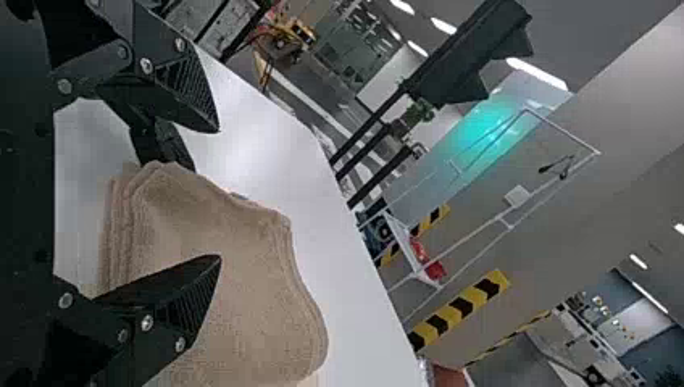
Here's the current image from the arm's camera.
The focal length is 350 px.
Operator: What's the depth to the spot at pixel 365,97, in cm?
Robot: 715.7 cm
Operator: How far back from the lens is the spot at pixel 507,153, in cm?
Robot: 232.0 cm
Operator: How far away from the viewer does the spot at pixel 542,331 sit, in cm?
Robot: 614.4 cm
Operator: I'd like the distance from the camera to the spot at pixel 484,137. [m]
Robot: 2.506 m
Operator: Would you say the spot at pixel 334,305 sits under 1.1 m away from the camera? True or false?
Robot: true
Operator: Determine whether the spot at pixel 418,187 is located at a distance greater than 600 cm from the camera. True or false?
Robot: false
